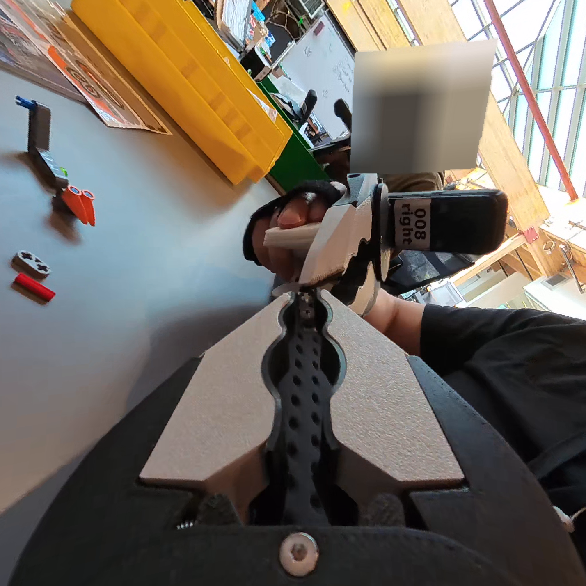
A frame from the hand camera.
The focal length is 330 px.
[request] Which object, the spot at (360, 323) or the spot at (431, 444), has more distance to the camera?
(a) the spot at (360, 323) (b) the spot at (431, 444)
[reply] a
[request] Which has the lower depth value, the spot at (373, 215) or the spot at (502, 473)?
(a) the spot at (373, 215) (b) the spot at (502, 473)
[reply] b
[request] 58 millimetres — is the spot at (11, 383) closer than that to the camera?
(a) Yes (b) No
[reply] b
